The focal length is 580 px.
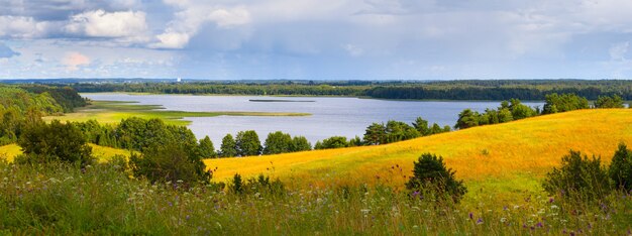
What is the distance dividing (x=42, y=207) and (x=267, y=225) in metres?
2.93

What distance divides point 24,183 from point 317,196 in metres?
4.59

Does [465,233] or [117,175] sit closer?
[465,233]

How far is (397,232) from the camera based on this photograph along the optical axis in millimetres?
6320

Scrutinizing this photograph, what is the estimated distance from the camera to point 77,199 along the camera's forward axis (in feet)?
22.9

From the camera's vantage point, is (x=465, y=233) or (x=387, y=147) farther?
(x=387, y=147)

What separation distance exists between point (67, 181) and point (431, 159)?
1320 cm

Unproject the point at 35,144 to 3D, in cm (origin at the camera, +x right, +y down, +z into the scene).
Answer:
(-1283, 122, 2638)

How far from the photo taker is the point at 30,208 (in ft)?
23.7

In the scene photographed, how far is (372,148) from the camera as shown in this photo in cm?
5494

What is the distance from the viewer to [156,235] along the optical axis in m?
6.28

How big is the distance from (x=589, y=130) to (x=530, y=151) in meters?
9.77

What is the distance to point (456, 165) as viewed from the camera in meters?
40.0

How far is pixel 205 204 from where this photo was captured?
8.16m

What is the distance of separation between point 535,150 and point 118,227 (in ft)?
136

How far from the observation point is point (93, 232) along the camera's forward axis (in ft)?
20.9

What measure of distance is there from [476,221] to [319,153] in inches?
2218

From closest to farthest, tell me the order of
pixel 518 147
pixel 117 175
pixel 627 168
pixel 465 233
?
pixel 465 233 < pixel 117 175 < pixel 627 168 < pixel 518 147

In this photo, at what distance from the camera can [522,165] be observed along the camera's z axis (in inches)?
1500

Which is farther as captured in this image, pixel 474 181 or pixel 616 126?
pixel 616 126

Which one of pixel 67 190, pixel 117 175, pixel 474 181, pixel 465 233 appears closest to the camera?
pixel 465 233

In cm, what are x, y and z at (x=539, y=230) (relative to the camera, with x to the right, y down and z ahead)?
(255, 128, 657)

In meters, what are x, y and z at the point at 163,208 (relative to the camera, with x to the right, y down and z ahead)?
(-1.98, 1.17, 7.47)
